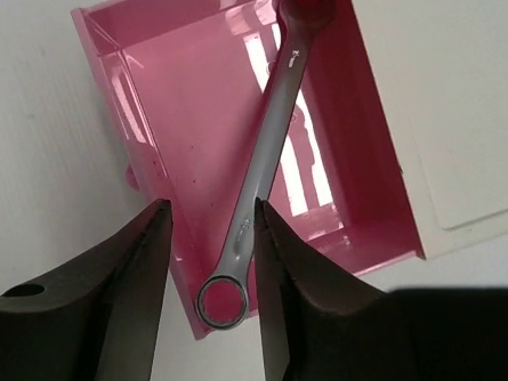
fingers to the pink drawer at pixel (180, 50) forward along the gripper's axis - 129 millimetres
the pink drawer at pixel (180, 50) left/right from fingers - left by 23 millimetres
